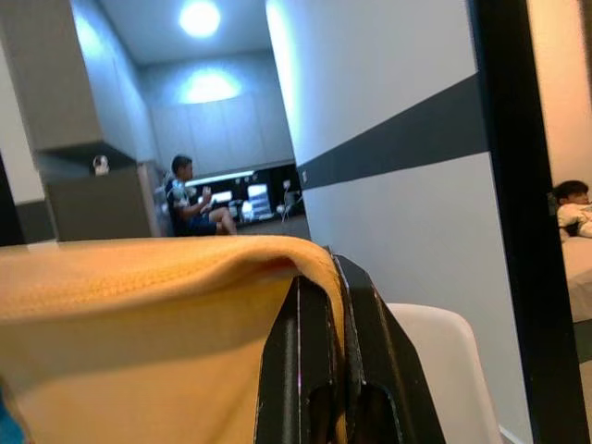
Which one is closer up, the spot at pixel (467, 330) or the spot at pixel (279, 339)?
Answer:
spot at pixel (279, 339)
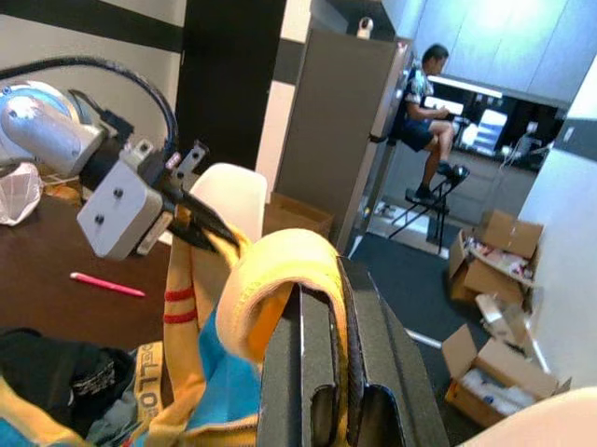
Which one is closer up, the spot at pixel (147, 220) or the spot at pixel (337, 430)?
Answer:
spot at pixel (337, 430)
